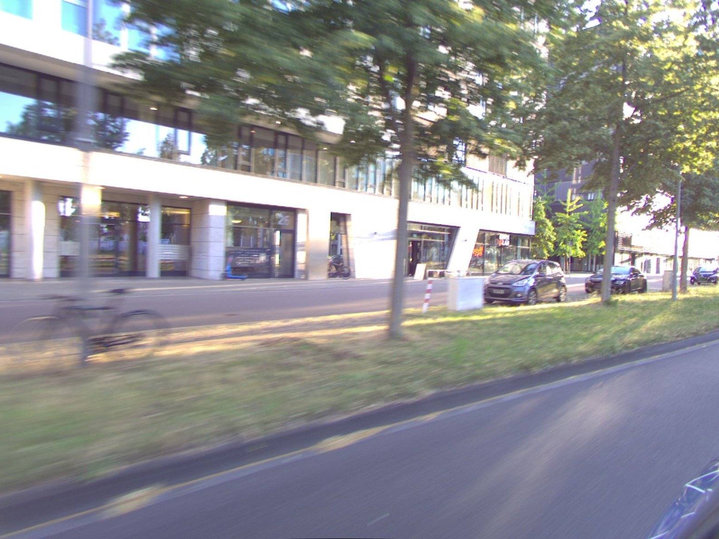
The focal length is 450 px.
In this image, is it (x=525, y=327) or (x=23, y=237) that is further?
(x=23, y=237)

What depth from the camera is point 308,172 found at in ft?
74.4

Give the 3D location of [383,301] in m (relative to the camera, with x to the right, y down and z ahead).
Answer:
(0.77, 1.00, 14.74)

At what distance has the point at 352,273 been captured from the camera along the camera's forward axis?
76.4 feet

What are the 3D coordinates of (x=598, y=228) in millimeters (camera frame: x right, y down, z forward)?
(26510, -4347, 50721)

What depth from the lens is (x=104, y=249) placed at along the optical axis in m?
24.2

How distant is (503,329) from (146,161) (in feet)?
47.9

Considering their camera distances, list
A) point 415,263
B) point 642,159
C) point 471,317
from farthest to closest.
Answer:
point 415,263 → point 642,159 → point 471,317

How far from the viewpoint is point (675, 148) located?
14309mm

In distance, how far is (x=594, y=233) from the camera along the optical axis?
5152cm

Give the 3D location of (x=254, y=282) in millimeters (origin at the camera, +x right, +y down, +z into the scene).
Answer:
(-4344, 533, 18263)

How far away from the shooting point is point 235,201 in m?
20.0

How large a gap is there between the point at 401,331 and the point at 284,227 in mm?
15343

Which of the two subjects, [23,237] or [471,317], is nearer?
[471,317]

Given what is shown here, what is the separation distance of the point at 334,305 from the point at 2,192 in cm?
1313

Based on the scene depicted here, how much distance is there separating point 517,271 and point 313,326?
412 inches

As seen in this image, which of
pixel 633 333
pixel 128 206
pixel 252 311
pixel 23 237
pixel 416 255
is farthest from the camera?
pixel 416 255

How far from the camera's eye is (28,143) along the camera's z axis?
14326mm

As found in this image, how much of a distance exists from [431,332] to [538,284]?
26.4 feet

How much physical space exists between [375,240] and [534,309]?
14.3 m

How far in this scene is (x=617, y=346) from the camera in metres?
7.19

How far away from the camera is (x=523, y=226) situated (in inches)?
1456

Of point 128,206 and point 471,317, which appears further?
point 128,206
